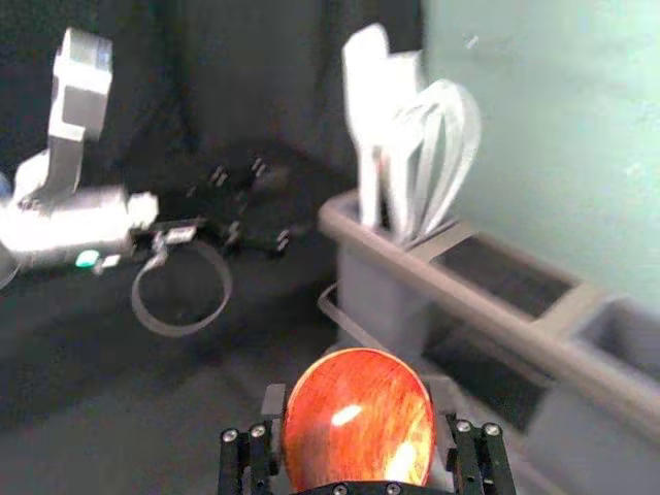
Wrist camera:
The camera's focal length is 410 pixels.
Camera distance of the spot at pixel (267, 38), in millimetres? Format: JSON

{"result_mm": 730}

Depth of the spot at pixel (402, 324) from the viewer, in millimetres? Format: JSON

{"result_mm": 278}

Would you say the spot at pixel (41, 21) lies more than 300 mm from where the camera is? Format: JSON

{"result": true}

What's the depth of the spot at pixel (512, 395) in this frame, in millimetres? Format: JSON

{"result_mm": 347}

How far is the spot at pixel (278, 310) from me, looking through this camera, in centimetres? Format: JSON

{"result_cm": 42.9}

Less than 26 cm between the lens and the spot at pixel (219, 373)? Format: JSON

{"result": false}

